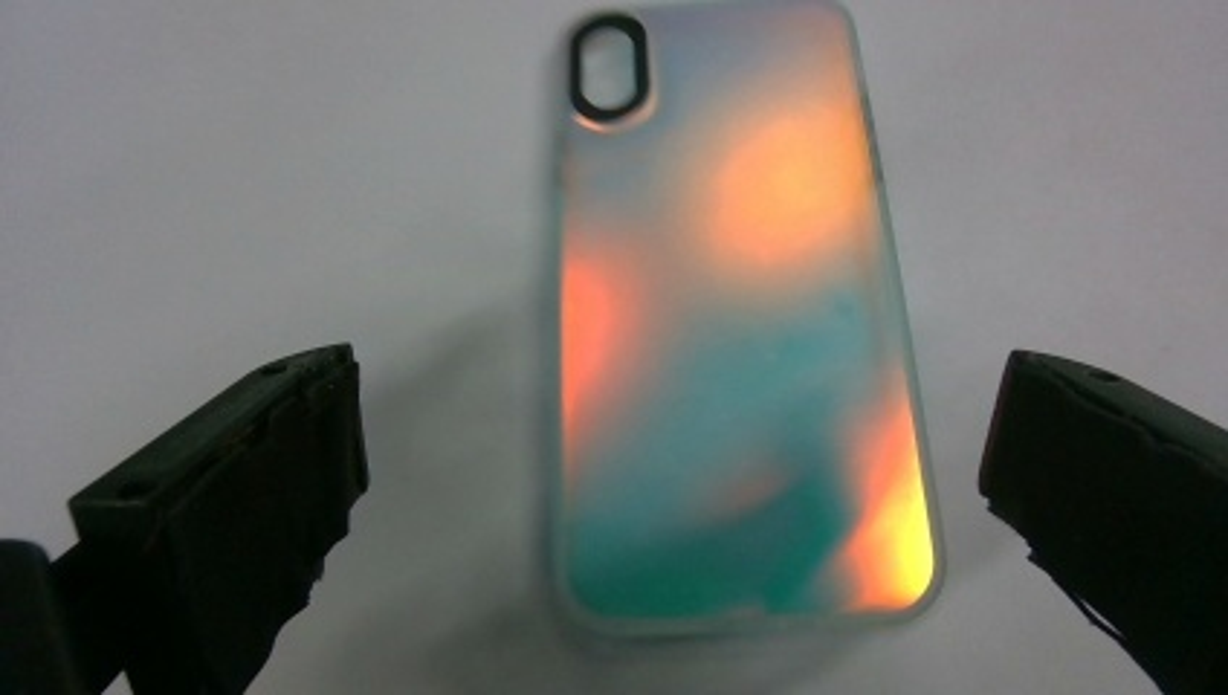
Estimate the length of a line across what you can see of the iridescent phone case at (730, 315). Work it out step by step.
Physical size: about 7.9 cm
Edge pixels: (560, 330), (901, 301)
Size in pixels = sqrt((901 - 560)^2 + (330 - 301)^2) = 342 px
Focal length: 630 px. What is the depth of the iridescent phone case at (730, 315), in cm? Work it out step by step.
Distance = focal length * physical size / size in pixels = 630 * 7.9 / 342 = 14.6 cm
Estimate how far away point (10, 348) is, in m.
0.16
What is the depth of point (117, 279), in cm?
16.0
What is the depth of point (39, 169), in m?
0.17
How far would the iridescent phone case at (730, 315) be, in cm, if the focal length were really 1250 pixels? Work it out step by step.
Distance = focal length * physical size / size in pixels = 1250 * 7.9 / 342 = 28.9 cm
